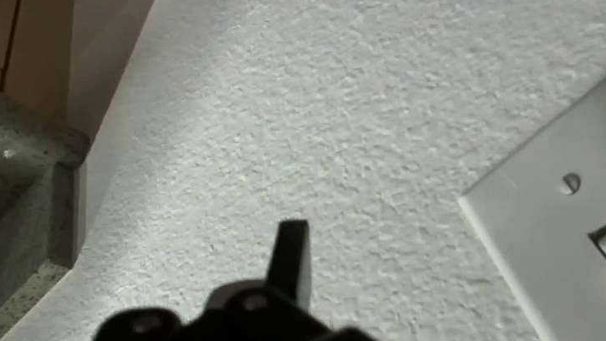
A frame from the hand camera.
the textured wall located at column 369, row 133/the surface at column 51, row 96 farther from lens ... surface at column 51, row 96
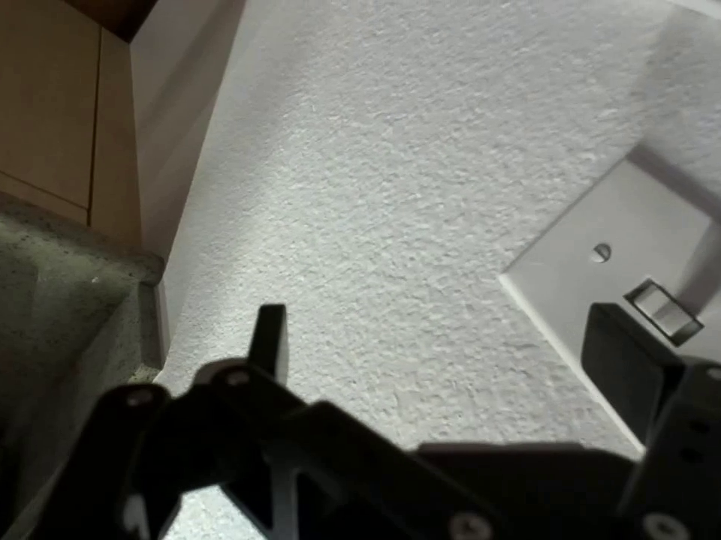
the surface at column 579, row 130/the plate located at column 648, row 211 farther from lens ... surface at column 579, row 130
